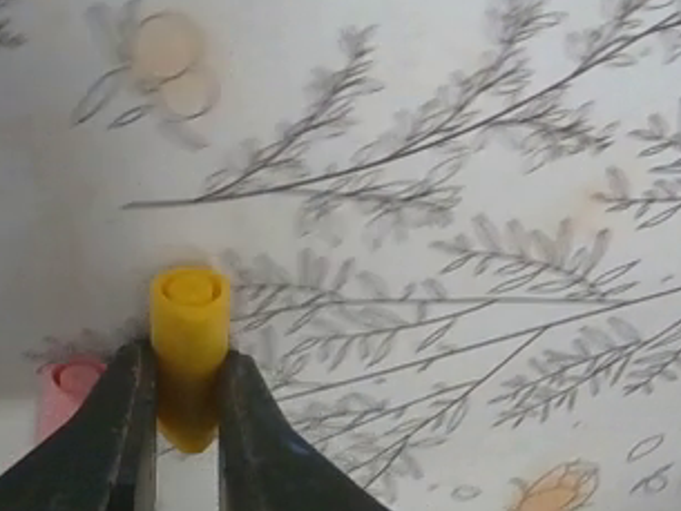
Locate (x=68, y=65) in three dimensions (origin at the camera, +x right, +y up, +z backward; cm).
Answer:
(-3.7, 2.6, -11.6)

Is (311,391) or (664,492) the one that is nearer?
(311,391)

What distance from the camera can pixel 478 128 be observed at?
14.1 centimetres

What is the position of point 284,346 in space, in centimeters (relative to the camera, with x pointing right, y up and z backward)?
(-1.0, -1.6, -15.4)

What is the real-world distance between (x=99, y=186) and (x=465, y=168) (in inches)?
2.27

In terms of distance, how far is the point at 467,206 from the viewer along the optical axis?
0.148 meters

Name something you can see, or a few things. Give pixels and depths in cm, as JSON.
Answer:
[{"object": "bench", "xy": [503, 56], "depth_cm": 13.5}]

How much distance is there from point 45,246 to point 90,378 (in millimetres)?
28

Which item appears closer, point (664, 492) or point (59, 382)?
point (59, 382)

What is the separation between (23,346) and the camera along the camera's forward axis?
13.9cm

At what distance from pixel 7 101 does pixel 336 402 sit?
3.25 inches

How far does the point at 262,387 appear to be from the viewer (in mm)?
123

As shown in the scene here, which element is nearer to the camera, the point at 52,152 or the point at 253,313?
the point at 52,152

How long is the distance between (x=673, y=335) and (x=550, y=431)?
0.030 meters

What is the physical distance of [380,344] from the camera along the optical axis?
16.0 centimetres

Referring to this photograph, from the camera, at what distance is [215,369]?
142 millimetres

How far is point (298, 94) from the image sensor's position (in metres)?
0.128

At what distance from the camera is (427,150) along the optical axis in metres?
0.140
